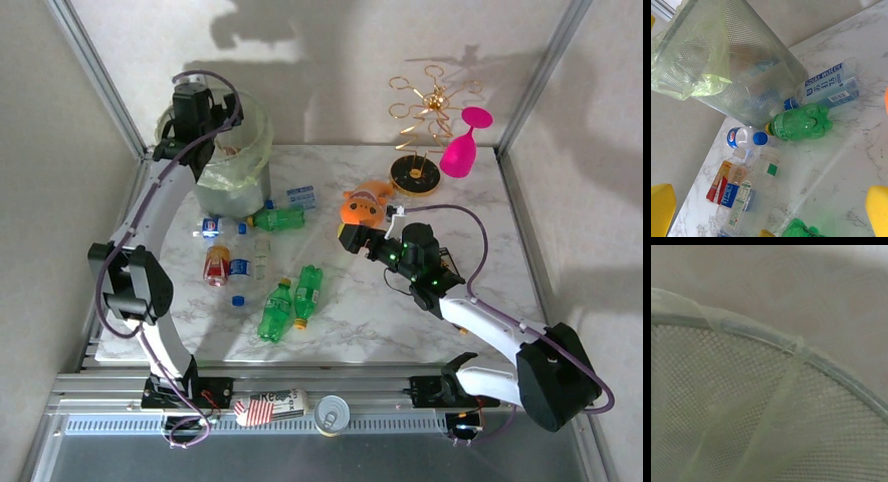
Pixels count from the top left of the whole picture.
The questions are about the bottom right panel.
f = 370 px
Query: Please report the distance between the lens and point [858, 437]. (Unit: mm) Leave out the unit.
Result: 216
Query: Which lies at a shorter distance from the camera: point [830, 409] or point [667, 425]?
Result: point [830, 409]
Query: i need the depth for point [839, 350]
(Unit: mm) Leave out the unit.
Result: 340
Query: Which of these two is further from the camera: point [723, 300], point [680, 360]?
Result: point [723, 300]
